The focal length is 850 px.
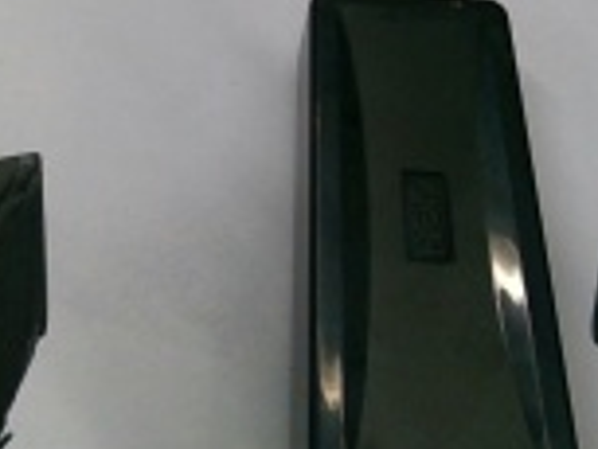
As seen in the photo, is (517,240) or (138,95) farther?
(138,95)

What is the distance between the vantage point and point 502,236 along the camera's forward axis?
0.579 feet

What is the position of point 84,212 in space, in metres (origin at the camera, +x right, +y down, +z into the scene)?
(-0.051, -0.003, 0.199)

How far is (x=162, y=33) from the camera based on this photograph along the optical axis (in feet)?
0.74

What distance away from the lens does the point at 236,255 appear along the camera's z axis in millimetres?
199

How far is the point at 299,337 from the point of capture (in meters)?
0.18

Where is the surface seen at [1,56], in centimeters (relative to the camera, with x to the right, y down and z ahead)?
(-7.9, -4.4, 21.7)

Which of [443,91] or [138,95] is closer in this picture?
[443,91]

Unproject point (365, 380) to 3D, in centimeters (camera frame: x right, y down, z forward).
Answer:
(1.2, 2.8, 16.0)

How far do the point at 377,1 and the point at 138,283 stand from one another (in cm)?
8.6

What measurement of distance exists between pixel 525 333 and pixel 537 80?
0.09 metres

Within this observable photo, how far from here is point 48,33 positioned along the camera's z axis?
222mm

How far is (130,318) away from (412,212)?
6.6 cm

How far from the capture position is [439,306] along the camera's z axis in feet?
0.55

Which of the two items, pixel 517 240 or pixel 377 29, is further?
pixel 377 29

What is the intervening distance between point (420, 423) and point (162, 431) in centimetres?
5.5

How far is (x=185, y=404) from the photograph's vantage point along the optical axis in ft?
0.60

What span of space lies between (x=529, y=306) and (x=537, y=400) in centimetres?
1.8

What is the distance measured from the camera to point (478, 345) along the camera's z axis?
0.17 meters

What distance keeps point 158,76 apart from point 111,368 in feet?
0.26

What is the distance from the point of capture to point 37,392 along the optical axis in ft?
0.59
